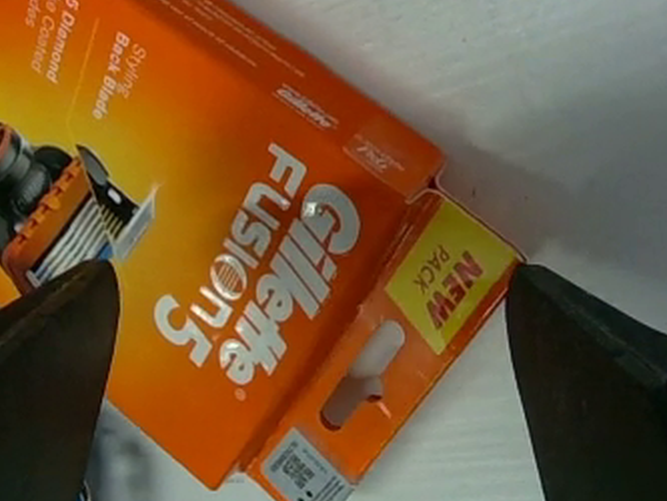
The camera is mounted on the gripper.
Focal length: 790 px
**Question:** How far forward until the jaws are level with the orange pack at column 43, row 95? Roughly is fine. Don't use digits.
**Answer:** Forty-five millimetres.

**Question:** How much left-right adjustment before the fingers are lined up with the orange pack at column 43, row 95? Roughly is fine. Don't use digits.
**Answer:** Left by fifty-eight millimetres.

